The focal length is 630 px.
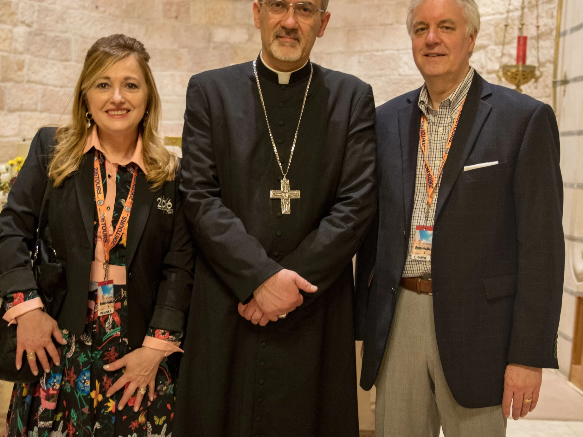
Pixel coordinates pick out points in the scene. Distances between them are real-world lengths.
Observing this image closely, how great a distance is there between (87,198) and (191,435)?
0.84 metres

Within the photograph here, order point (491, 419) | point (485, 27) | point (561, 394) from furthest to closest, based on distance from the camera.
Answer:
point (485, 27) > point (561, 394) > point (491, 419)

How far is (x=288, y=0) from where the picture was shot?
2014 mm

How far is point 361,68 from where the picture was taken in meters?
6.78

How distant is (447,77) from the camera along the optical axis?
208cm

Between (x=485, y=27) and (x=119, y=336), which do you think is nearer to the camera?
(x=119, y=336)

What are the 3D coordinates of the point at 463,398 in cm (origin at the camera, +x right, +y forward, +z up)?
(53, 197, -55)

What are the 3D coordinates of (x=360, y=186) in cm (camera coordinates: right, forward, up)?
(22, 205, 10)

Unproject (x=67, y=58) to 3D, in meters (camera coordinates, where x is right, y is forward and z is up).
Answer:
(-2.29, 6.33, 1.64)

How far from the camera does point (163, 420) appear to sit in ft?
6.78

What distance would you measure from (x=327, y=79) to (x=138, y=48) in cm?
66

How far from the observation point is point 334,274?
78.4 inches

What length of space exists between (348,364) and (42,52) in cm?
531

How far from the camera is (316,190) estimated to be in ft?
6.88

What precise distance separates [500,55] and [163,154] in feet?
14.9

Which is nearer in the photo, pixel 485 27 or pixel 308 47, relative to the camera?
pixel 308 47

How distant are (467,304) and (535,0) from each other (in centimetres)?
425

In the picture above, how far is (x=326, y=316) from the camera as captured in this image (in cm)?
209

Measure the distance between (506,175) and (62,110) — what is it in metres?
5.41

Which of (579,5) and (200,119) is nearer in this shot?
(200,119)

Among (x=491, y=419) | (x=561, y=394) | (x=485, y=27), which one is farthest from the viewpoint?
(x=485, y=27)

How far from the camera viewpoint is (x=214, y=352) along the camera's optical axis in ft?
6.64

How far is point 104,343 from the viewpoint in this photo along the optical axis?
201cm
